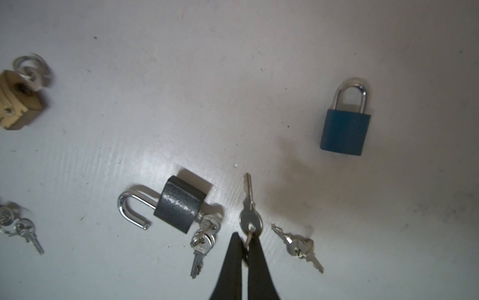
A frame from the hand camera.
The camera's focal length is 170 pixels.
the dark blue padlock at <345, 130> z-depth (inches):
4.1
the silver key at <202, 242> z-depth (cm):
13.0
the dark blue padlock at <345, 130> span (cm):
4.6
